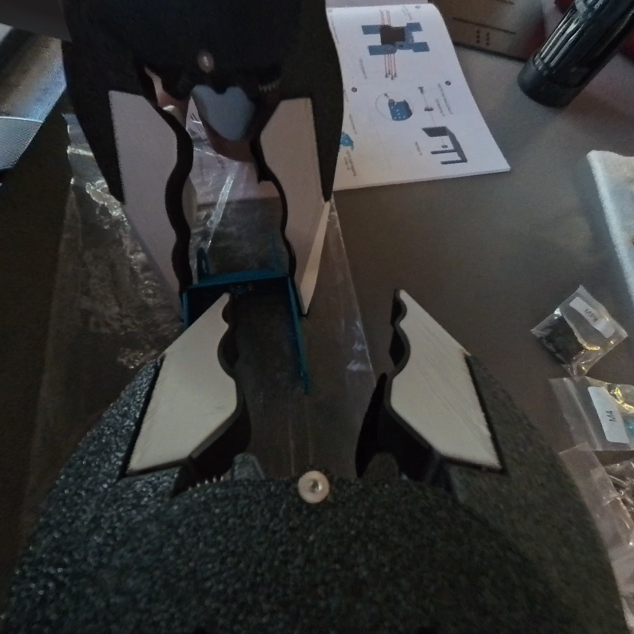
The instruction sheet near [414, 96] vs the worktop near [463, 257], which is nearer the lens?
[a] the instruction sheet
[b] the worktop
b
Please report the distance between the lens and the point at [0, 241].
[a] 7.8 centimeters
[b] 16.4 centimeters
b
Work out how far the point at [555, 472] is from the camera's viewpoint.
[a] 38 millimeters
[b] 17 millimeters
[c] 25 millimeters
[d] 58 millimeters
d
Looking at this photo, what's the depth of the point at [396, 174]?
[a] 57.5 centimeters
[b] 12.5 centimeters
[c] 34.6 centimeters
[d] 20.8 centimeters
d
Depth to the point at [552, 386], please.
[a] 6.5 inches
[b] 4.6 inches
a
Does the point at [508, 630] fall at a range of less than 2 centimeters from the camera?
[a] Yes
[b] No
b
